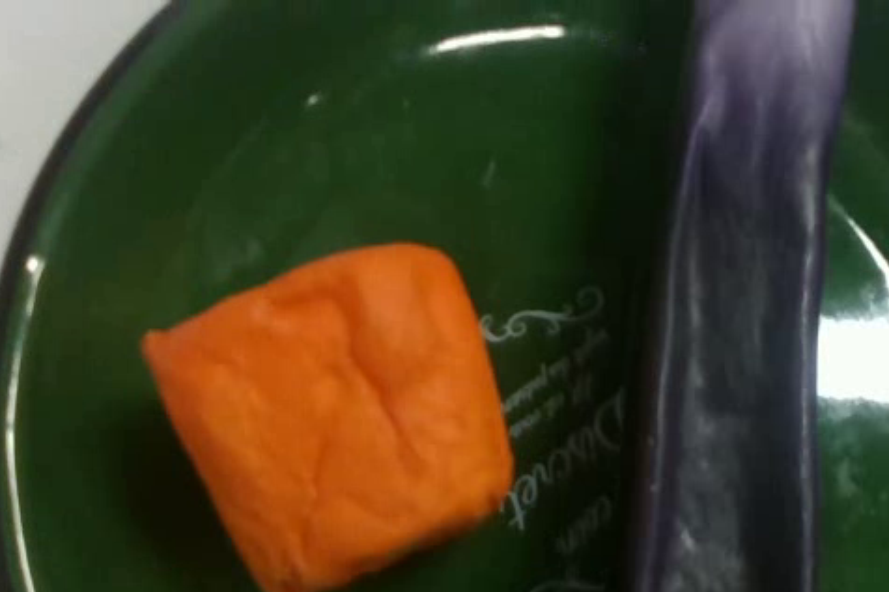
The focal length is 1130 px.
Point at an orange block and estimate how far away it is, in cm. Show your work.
Position in the image: (333, 402)
Edges: (202, 476), (486, 355)
Size in the image = sqrt((486 - 202)**2 + (476 - 355)**2) = 309 px
Actual size ~ 4.9 cm
Distance = focal length * actual size / size in the image = 1130 * 4.9 / 309 = 17.9 cm
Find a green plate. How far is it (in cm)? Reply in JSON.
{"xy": [258, 139], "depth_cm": 22.5}
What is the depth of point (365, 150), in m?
0.233
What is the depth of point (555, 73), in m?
0.237
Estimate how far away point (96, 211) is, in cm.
20.8
